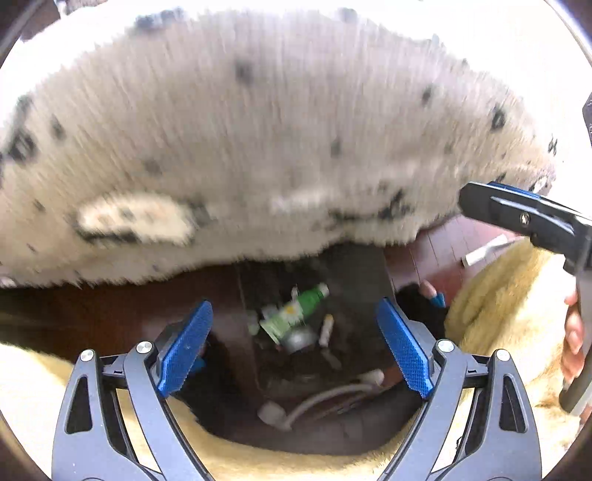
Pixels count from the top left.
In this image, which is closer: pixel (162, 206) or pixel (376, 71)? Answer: pixel (376, 71)
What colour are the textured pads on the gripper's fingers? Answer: Bright blue.
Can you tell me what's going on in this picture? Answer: A gripper with blue pads is held over fuzzy blankets, with a second gripper in a hand at the right and a green bottle among other small items on a dark surface in the gap between the blankets.
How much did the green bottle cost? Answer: I can't tell its price from the photo.
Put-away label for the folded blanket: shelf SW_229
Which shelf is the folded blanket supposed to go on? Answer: It should go on shelf SW_229.
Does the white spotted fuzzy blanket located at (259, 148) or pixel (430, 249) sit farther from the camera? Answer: Pixel (430, 249) is the more distant one.
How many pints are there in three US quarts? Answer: Six pints.
